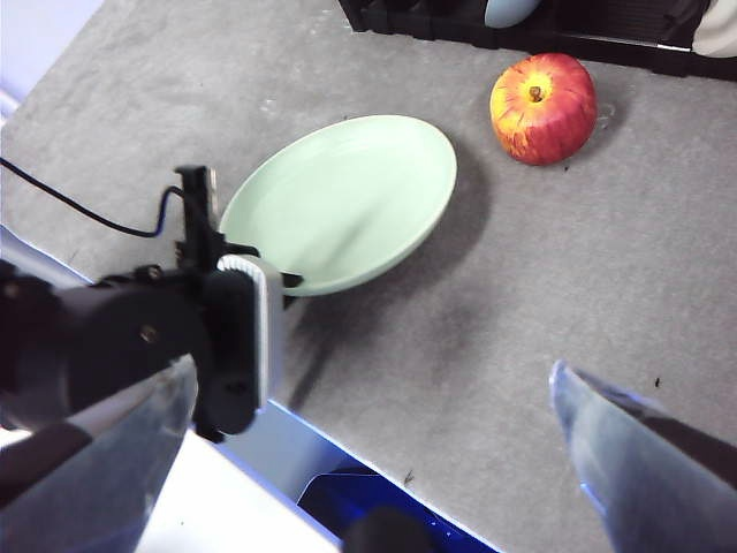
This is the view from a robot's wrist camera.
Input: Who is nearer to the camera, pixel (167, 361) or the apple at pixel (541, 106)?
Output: Pixel (167, 361) is closest.
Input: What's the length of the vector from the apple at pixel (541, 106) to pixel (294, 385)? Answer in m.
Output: About 0.266 m.
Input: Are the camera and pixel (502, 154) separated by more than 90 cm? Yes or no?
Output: no
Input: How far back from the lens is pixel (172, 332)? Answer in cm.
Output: Roughly 23.1 cm.
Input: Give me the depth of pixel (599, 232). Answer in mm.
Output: 356 mm, roughly.
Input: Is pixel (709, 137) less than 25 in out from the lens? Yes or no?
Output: yes
